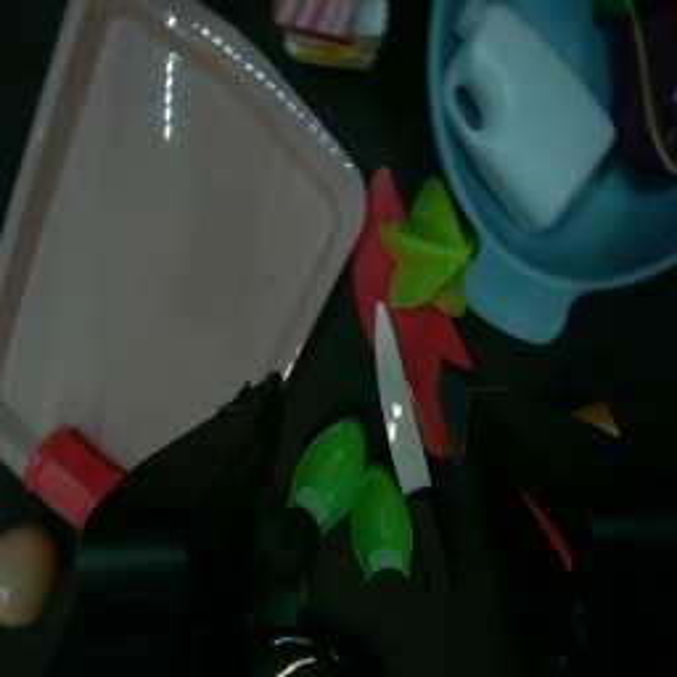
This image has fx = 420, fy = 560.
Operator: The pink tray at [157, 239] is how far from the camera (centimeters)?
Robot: 20.6 cm
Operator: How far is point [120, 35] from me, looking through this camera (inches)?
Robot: 7.4 in
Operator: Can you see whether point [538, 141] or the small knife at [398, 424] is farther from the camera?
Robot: the small knife at [398, 424]
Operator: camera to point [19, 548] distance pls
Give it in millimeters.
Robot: 235 mm
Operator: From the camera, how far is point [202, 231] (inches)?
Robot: 8.0 in
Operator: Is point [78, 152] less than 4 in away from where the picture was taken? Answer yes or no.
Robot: no
